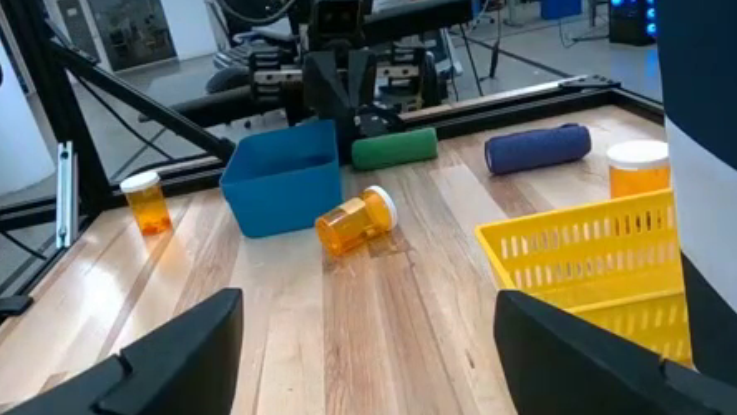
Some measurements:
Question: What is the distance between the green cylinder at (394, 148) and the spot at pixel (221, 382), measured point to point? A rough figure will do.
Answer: ~62cm

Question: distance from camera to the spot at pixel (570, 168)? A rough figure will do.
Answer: ~60cm

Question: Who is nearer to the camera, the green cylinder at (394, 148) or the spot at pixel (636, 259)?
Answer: the spot at pixel (636, 259)

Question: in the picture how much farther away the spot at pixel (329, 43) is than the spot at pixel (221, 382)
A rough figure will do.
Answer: ~48cm

